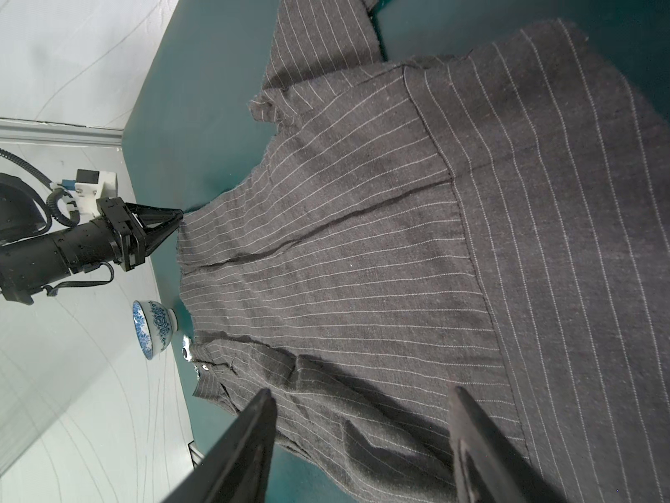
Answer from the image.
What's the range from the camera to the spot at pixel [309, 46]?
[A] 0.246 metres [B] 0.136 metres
A
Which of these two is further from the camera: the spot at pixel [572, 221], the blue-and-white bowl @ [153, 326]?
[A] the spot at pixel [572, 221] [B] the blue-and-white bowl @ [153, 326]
B
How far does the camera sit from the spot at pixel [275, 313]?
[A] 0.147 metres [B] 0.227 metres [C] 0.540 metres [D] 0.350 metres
D
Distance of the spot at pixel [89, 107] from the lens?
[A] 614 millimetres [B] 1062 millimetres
A
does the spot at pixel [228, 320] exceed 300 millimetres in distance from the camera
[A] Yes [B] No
A
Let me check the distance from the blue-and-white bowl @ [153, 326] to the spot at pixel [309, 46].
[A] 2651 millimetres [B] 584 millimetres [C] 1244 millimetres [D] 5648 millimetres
B
